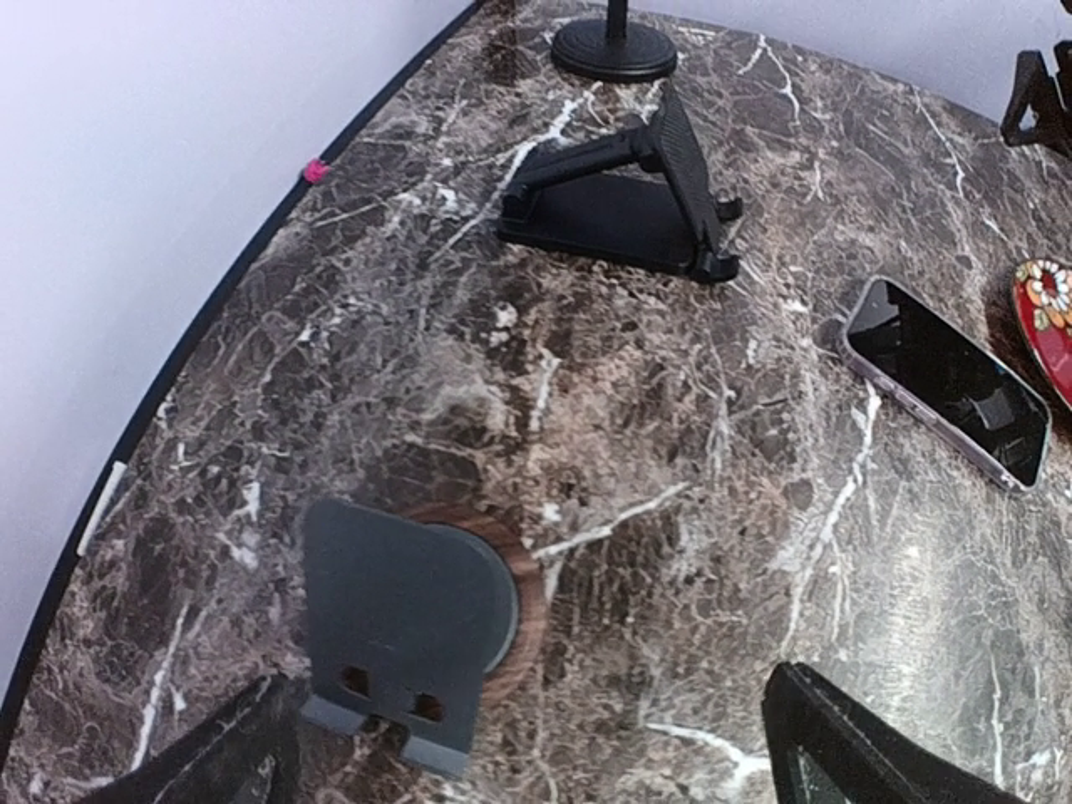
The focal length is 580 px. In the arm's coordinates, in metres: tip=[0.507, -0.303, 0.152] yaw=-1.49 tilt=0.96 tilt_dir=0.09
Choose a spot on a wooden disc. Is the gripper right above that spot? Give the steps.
Wooden disc: at (515, 669)
Where the gripper would land: (542, 713)
Offset right in the picture: about -0.011 m
Offset up in the picture: about 0.018 m
Picture right, in the arm's axes = (cos(yaw), sin(yaw)) = (cos(-1.49), sin(-1.49)) = (0.081, -0.997)
Picture up, in the arm's axes = (-sin(yaw), cos(yaw)) = (0.997, 0.081)
Move = offset right * picture right + offset up * picture up = -0.011 * (0.081, -0.997) + 0.018 * (0.997, 0.081) = (0.017, 0.012) m
New position = tip + move = (0.507, -0.303) + (0.017, 0.012) = (0.524, -0.291) m
Distance to move = sqrt(0.017^2 + 0.012^2) = 0.021 m
Lined up (within 0.02 m)? 0.021 >= 0.02, so no
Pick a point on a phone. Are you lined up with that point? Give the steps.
Phone: at (898, 342)
Where the gripper would land: (542, 713)
Offset right in the picture: about 0.204 m
Offset up in the picture: about 0.166 m
Picture right, in the arm's axes = (cos(yaw), sin(yaw)) = (cos(-1.49), sin(-1.49)) = (0.081, -0.997)
Picture up, in the arm's axes = (-sin(yaw), cos(yaw)) = (0.997, 0.081)
Move = offset right * picture right + offset up * picture up = 0.204 * (0.081, -0.997) + 0.166 * (0.997, 0.081) = (0.182, -0.190) m
New position = tip + move = (0.507, -0.303) + (0.182, -0.190) = (0.689, -0.493) m
Distance to move = sqrt(0.182^2 + (-0.190)^2) = 0.263 m
Lined up (within 0.02 m)? 0.263 >= 0.02, so no
